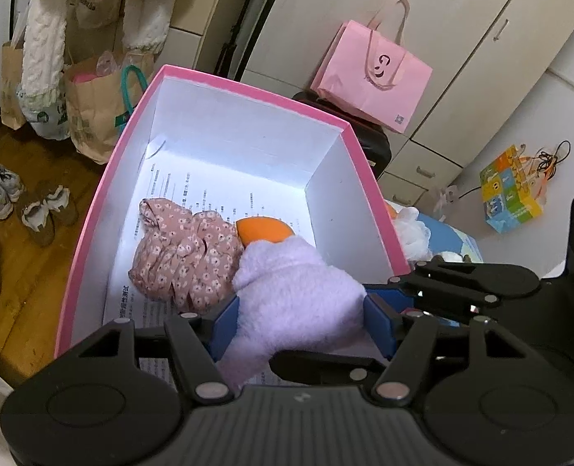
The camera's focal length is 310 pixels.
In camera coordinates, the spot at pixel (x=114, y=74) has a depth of 28.1in.
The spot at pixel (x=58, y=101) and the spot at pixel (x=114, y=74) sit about 9.6in from each other.
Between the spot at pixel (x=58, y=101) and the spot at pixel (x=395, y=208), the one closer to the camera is the spot at pixel (x=395, y=208).
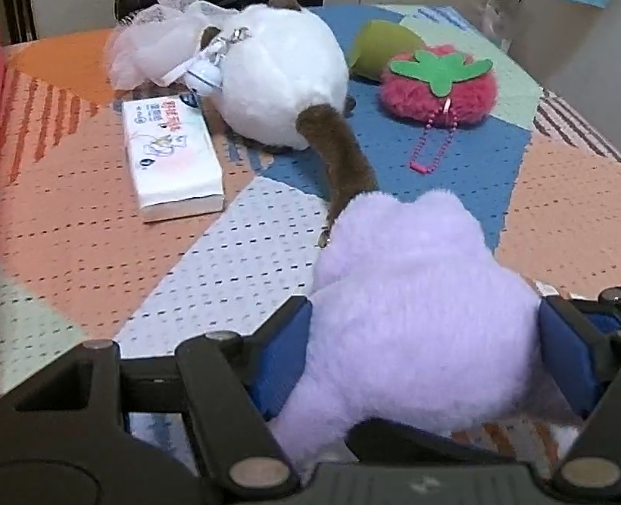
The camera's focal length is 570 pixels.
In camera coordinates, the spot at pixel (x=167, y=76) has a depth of 11.4in.
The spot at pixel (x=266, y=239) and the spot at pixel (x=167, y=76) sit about 4.3in from each other.
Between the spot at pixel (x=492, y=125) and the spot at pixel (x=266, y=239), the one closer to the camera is the spot at pixel (x=266, y=239).
